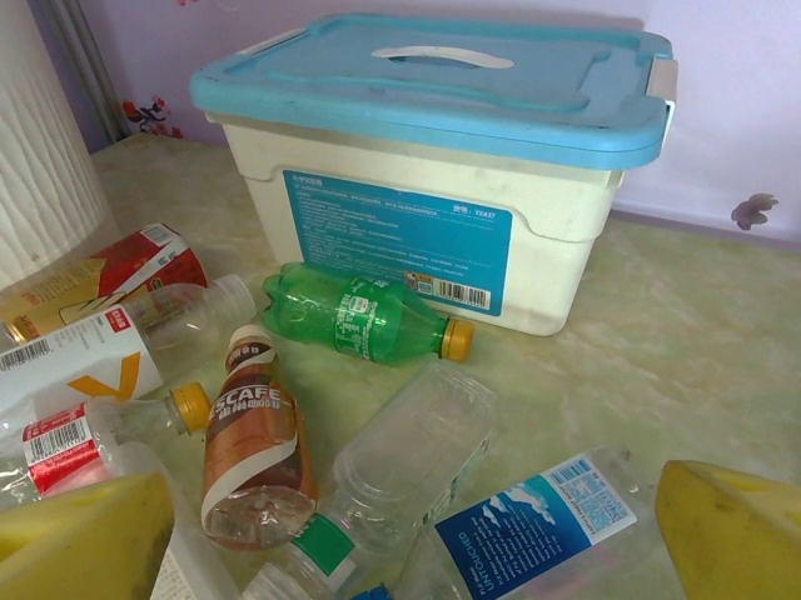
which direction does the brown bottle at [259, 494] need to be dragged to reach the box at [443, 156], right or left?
Right

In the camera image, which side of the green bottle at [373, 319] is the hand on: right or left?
Right

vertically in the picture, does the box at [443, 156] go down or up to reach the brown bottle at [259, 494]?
Down

